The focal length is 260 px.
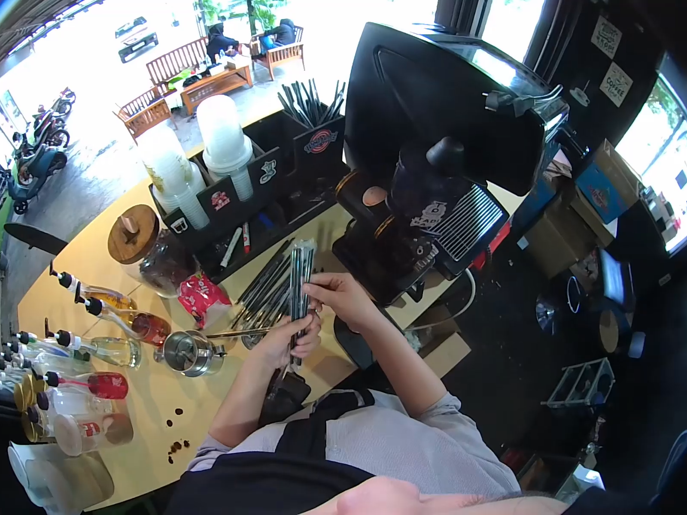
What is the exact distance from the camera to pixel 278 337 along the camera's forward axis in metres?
0.384

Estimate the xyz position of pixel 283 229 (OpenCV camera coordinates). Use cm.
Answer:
(-14.2, -6.7, 61.8)

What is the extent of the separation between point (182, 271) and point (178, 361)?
0.663 feet

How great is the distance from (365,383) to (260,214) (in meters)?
0.517

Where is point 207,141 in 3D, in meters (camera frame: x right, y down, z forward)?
(-0.223, -0.196, 0.367)

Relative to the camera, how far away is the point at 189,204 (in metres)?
0.398

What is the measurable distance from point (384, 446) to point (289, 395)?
0.290m

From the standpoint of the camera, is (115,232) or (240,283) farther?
(240,283)

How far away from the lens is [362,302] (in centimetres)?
39.5

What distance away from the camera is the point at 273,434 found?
279 mm

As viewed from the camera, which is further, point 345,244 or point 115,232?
point 345,244

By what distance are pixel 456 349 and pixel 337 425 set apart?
3.800ft

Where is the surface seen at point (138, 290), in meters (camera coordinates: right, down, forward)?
(-0.529, 0.083, 0.530)

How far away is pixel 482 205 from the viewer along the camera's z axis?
62.9 cm

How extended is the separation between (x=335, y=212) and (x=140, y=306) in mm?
572

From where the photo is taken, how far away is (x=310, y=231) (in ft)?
2.117

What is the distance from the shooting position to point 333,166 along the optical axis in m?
0.681

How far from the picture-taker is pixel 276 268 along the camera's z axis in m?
0.587

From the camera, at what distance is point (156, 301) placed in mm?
521

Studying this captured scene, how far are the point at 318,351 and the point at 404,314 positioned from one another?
0.702 feet
